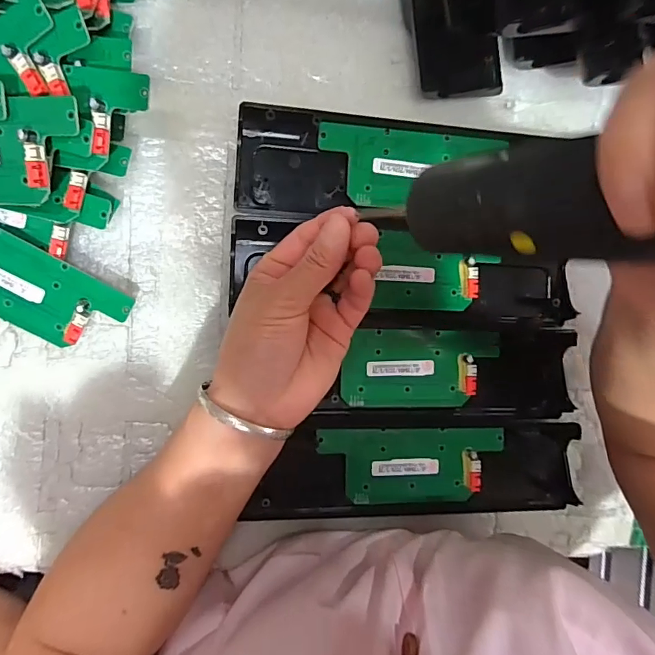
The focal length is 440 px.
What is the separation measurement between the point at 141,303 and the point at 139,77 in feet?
0.452

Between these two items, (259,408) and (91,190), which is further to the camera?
(91,190)

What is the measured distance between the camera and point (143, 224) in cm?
28.0

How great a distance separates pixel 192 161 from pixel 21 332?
0.159 meters

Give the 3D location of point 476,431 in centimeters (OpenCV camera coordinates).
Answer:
(10.6, 7.5, 34.3)

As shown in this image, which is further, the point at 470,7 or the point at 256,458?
the point at 470,7

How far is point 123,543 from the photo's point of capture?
23.8cm

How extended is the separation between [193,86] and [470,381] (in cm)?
28.1

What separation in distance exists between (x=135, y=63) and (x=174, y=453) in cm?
24.7

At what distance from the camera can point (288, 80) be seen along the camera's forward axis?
293 mm

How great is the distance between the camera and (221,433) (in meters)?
0.228

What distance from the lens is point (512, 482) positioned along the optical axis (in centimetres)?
35.2

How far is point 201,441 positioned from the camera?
23.1cm

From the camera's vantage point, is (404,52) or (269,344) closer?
(269,344)

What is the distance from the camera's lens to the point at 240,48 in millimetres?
284

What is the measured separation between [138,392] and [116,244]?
0.330ft

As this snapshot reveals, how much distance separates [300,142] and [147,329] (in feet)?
0.545

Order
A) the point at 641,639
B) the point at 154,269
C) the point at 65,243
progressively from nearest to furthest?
the point at 641,639, the point at 65,243, the point at 154,269

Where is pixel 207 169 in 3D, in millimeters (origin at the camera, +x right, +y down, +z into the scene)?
(-83, -108, 287)

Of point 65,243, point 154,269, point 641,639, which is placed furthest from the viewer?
point 154,269

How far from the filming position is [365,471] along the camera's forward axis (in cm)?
32.3

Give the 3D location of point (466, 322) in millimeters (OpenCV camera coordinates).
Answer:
(97, -5, 330)

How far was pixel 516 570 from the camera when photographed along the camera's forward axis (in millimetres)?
219
